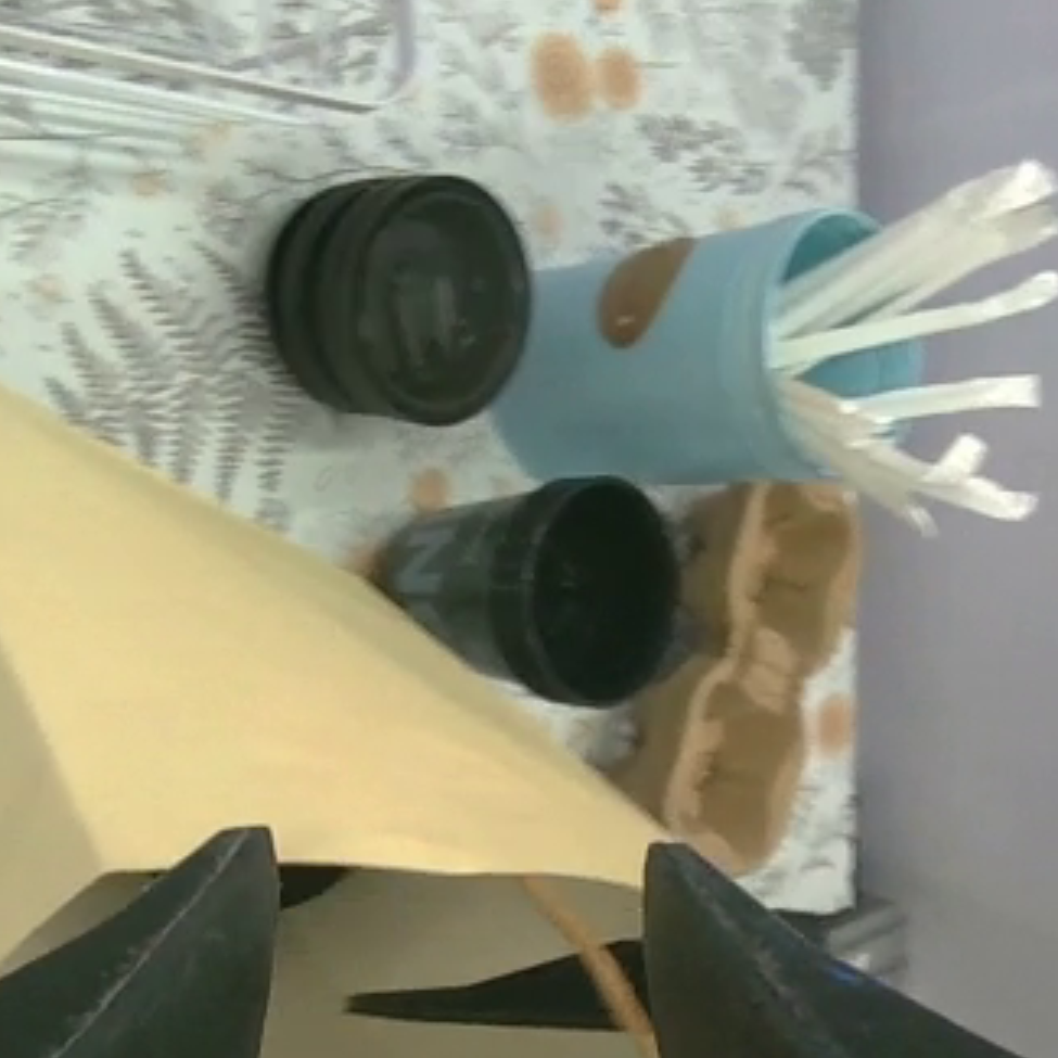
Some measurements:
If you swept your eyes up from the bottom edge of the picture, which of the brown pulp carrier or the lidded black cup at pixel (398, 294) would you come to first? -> The brown pulp carrier.
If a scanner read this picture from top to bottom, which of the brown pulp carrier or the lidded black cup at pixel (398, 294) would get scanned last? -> The brown pulp carrier.
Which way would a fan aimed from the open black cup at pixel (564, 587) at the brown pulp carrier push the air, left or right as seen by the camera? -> Right.
